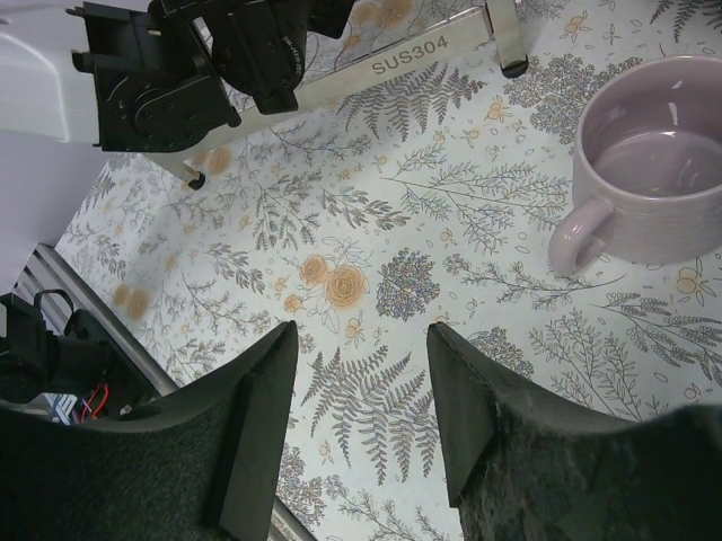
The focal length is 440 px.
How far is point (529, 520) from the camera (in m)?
0.07
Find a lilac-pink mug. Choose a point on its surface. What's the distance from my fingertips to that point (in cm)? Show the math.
Where the fingertips would meet: pixel (362, 330), depth ≈ 14.9 cm
Lilac-pink mug: pixel (648, 143), depth ≈ 31.3 cm
Forward = object depth − fingertip depth = 31.3 − 14.9 = 16.4 cm
Right of the fingertips ≈ 20.4 cm
Down from the fingertips ≈ -11.3 cm
Total distance = √(forward² + right² + down²) = √(16.4² + 20.4² + (-11.3)²) = 28.5 cm
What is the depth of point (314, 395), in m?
0.38
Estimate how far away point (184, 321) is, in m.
0.49
